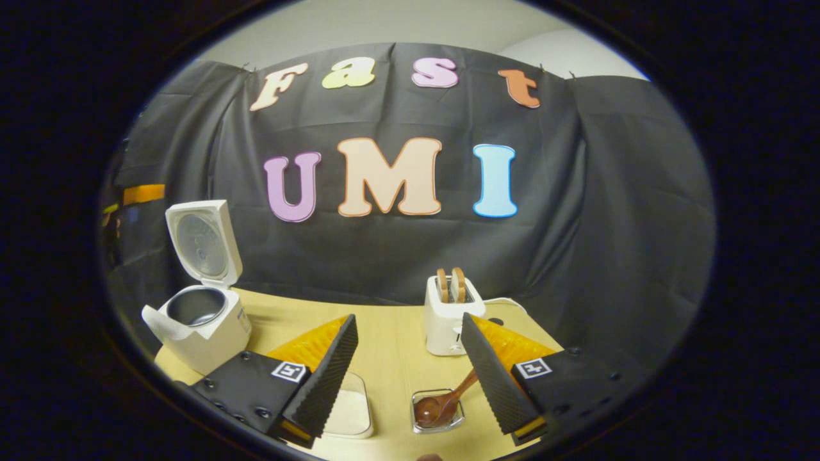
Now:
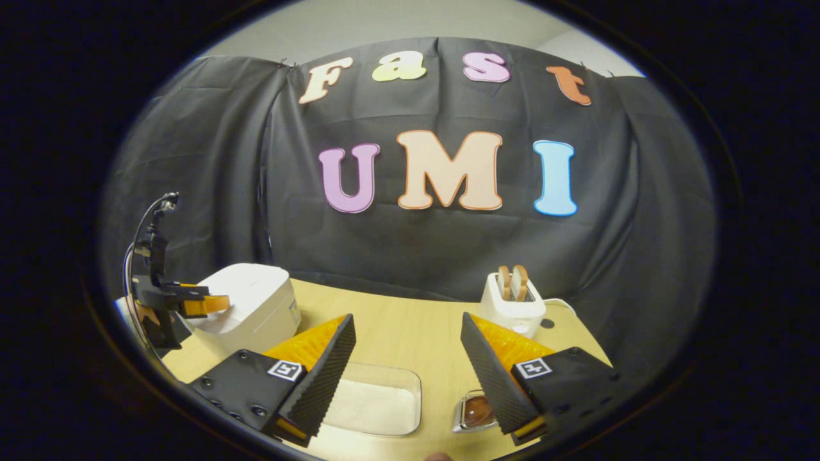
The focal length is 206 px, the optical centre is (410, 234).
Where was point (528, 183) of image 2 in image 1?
[467, 187]
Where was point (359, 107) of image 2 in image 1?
[305, 115]
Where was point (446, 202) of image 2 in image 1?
[385, 209]
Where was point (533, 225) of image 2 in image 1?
[473, 227]
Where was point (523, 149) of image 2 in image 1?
[462, 153]
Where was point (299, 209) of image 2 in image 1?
[245, 219]
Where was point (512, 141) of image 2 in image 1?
[452, 146]
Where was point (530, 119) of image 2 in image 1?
[472, 123]
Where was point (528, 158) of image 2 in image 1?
[468, 162]
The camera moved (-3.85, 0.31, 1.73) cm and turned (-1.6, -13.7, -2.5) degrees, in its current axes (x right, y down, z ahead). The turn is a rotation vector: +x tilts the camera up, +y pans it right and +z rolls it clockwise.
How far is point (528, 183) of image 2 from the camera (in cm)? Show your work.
Same point in image 1: (467, 187)
Lens distortion: too large to triangulate
Estimated depth ≈ 63.3 cm
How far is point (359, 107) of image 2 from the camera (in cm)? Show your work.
Same point in image 1: (305, 115)
Lens distortion: too large to triangulate
Estimated depth ≈ 64.4 cm
